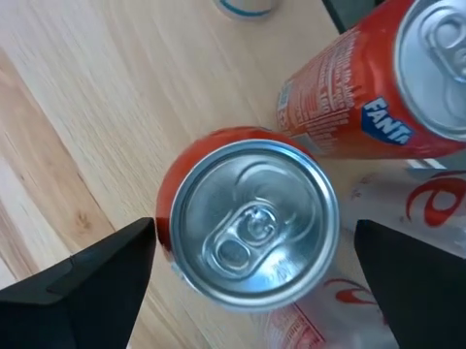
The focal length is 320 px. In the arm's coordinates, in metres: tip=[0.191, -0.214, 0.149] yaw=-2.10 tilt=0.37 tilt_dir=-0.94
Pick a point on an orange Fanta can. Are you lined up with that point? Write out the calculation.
Orange Fanta can: at (249, 228)
Spot straight below the gripper: (257, 232)
Offset right in the picture ≈ -0.005 m
Offset up in the picture ≈ 0.003 m
Picture right, in the arm's axes = (cos(yaw), sin(yaw)) = (cos(-2.10), sin(-2.10)) = (-0.505, -0.863)
Picture up, in the arm's axes = (-sin(yaw), cos(yaw)) = (0.863, -0.505)
Move = offset right × picture right + offset up × picture up = -0.005 × (-0.505, -0.863) + 0.003 × (0.863, -0.505) = (0.005, 0.003) m
New position = tip + move = (0.191, -0.214) + (0.005, 0.003) = (0.196, -0.211) m
Length of the move = √(0.005² + 0.003²) = 0.006 m
Lined up (within 0.02 m)? 0.006 < 0.02, so yes
